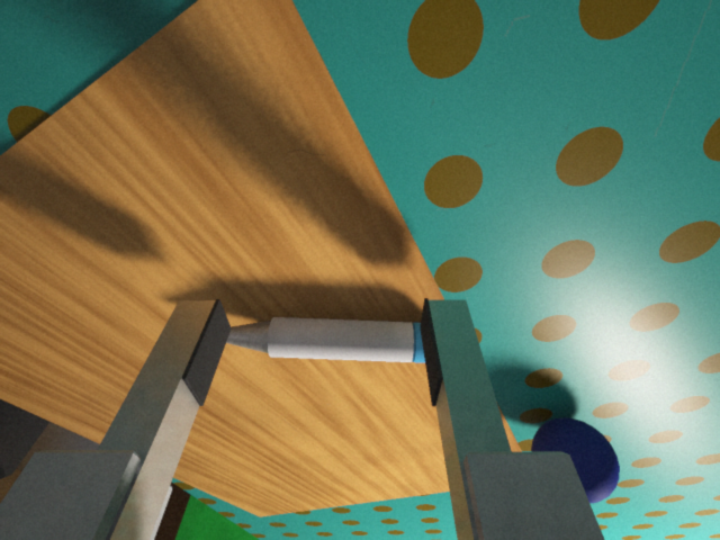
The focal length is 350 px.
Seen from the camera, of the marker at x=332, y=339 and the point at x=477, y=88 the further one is the marker at x=332, y=339.
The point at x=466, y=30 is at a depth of 8.2 centimetres.
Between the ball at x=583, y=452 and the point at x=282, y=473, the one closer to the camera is the ball at x=583, y=452.
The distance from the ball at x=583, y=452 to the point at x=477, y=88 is 17.6 centimetres.
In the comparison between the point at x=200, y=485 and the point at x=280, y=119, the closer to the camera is the point at x=280, y=119.
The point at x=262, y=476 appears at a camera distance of 26.8 centimetres.
